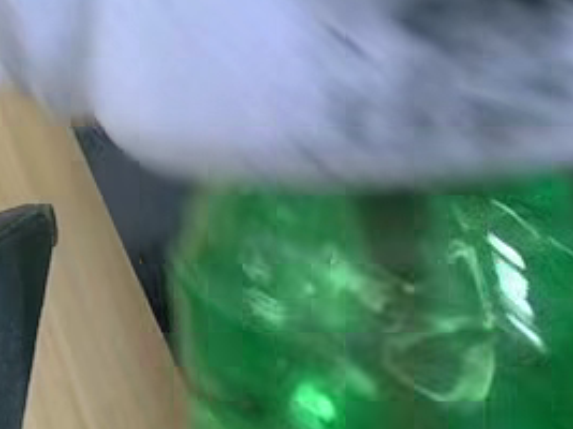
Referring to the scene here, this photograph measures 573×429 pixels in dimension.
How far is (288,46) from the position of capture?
0.061 metres

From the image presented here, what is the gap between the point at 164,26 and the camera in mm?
63

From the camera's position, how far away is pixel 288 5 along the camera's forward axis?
61mm

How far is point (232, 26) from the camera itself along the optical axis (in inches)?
2.44

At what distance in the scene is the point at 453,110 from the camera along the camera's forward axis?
62 mm

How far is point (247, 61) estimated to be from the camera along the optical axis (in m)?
0.063
